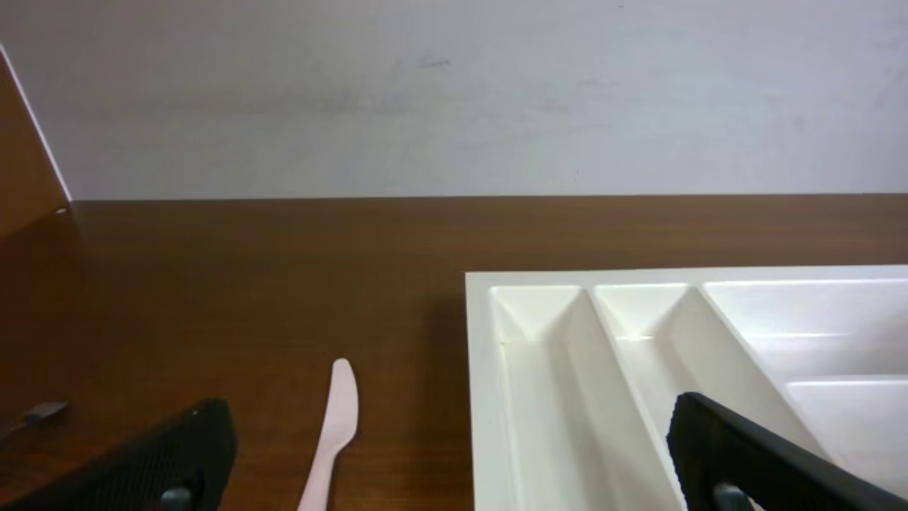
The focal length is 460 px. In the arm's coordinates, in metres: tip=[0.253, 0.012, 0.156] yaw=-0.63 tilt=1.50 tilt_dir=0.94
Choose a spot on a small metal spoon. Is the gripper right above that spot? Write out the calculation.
Small metal spoon: at (46, 409)
Where the gripper would land: below the picture
Gap right in the picture ≈ -0.278 m
Gap up in the picture ≈ 0.151 m
Picture right, in the arm's axes = (cos(yaw), sin(yaw)) = (cos(-0.63), sin(-0.63)) = (0.808, -0.589)
Picture up, in the arm's axes = (-sin(yaw), cos(yaw)) = (0.589, 0.808)
Move = gap right × picture right + gap up × picture up = -0.278 × (0.808, -0.589) + 0.151 × (0.589, 0.808) = (-0.136, 0.286) m
Goal = tip + move = (0.253, 0.012) + (-0.136, 0.286) = (0.117, 0.298) m
Length of the move = √((-0.136)² + 0.286²) = 0.317 m
Lined up (within 0.02 m)? 0.317 ≥ 0.02, so no
